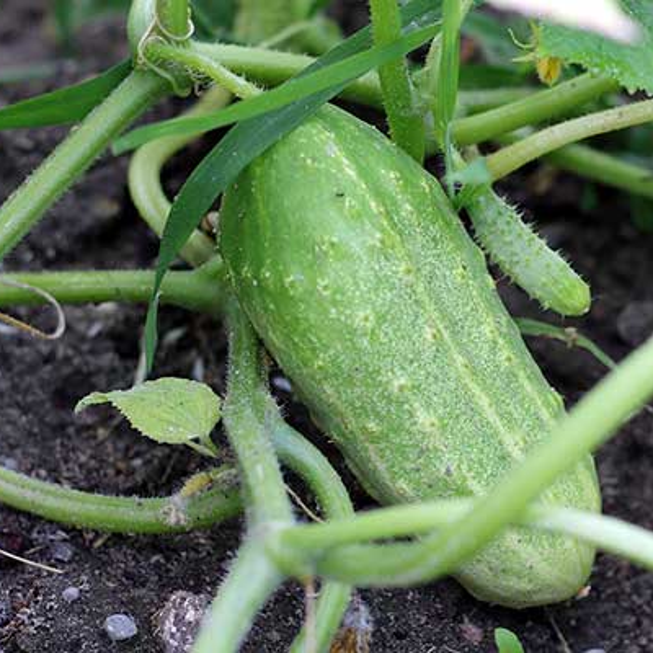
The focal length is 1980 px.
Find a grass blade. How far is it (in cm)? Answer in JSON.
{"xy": [279, 95], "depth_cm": 42.6}
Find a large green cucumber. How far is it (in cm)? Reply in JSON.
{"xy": [397, 337], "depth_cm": 44.1}
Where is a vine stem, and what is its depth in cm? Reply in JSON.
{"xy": [580, 529], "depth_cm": 35.9}
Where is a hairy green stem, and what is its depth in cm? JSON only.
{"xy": [644, 116], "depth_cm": 46.9}
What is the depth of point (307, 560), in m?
0.374
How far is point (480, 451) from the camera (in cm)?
44.7
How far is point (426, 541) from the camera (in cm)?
35.7
